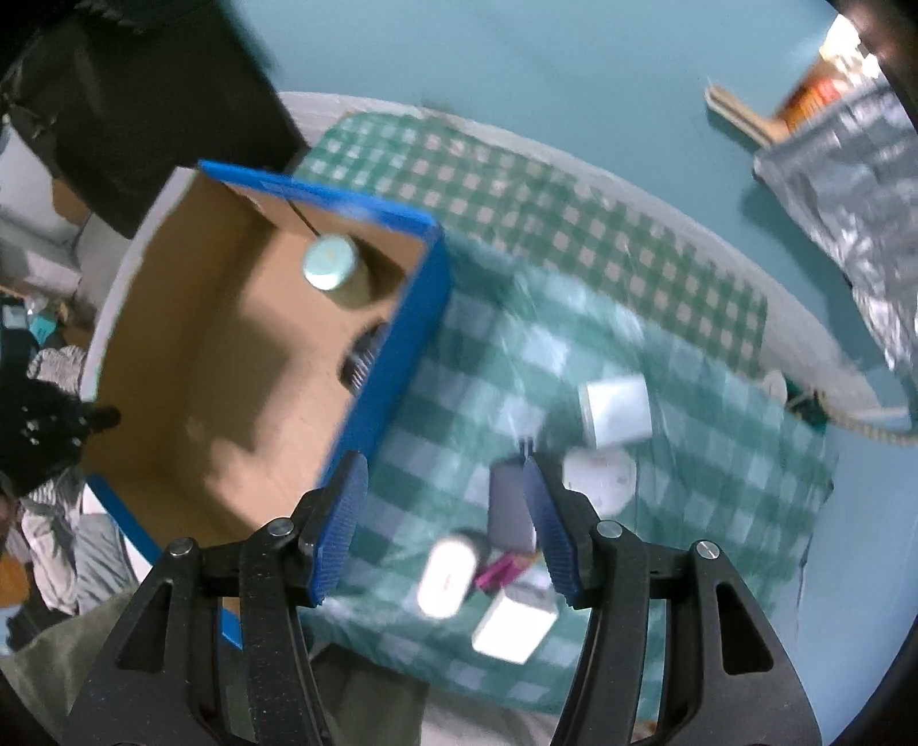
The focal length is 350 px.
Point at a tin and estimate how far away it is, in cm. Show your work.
Location: (330, 264)
Edges: (310, 285), (365, 261)
Size in pixels = sqrt((365 - 310)**2 + (285 - 261)**2) = 60 px
Real size ~ 4.2 cm
Distance from the camera = focal length * real size / size in pixels = 350 * 4.2 / 60 = 24.5 cm
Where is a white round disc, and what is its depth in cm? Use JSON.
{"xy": [603, 477], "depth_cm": 23.9}
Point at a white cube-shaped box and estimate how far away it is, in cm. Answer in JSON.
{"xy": [617, 411], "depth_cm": 23.8}
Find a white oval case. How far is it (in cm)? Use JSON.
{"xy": [448, 577], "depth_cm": 23.3}
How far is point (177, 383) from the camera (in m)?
0.289
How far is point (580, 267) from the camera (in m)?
0.619
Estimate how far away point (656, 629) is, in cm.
22.7
